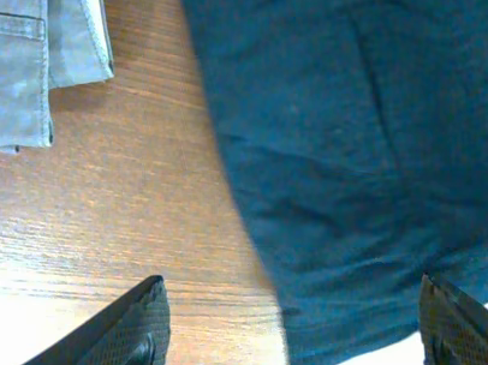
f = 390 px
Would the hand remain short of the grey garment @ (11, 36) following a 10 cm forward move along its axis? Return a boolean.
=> true
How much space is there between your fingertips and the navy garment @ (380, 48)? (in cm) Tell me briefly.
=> Roughly 24.2 cm.
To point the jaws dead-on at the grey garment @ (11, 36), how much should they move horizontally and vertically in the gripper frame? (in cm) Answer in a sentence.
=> Translate 16.6 cm left and 3.6 cm up.
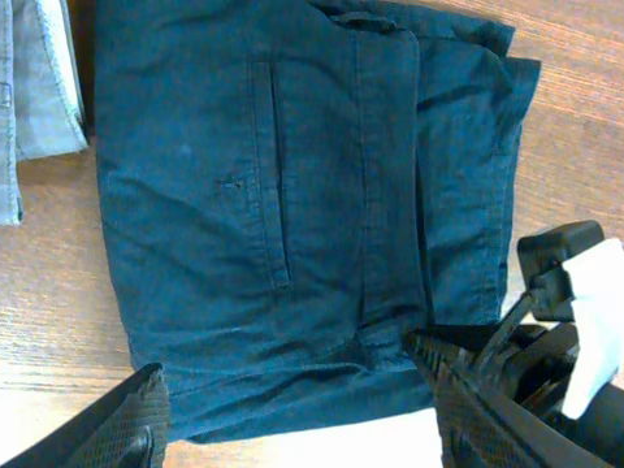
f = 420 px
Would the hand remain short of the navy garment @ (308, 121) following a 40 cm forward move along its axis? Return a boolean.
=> false
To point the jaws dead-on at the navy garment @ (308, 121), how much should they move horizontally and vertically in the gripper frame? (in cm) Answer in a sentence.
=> Translate 0.2 cm right and 1.8 cm up.
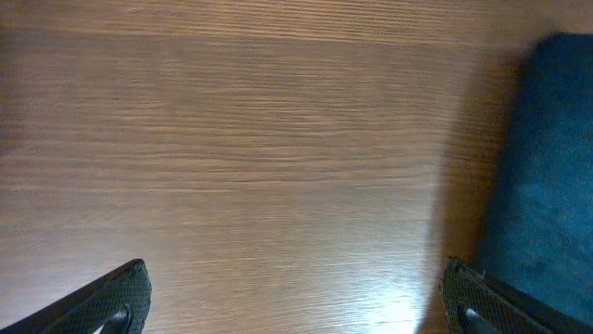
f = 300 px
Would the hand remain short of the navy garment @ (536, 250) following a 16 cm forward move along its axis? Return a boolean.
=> false
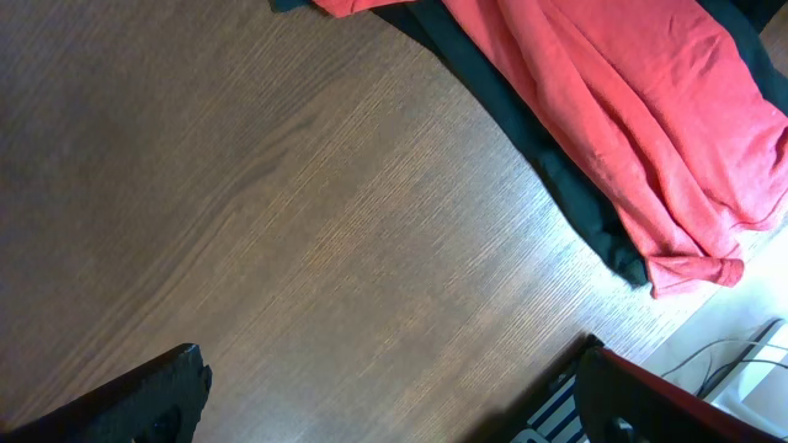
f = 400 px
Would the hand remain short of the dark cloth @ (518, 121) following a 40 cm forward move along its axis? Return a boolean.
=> false
